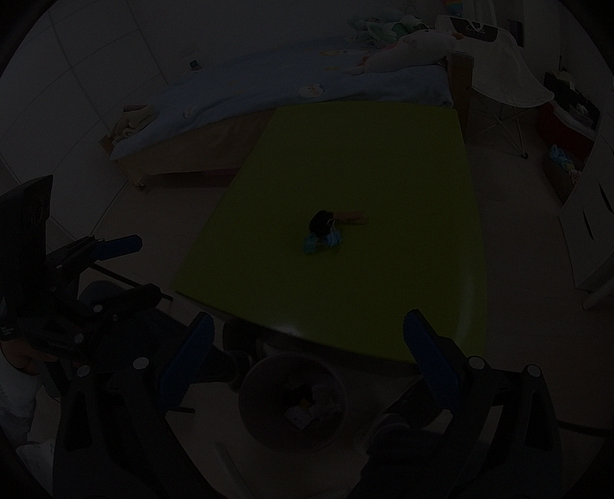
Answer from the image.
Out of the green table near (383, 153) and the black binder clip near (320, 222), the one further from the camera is the green table.
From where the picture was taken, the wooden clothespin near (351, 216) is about 12 inches away.
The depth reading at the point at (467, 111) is 17 inches.
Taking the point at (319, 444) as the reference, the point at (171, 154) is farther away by 26 inches.
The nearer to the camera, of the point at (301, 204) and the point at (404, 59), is the point at (301, 204).
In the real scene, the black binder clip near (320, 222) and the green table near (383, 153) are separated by 8 inches, point to point.
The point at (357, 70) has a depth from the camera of 22 inches.
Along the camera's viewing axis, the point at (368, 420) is 18 inches out.
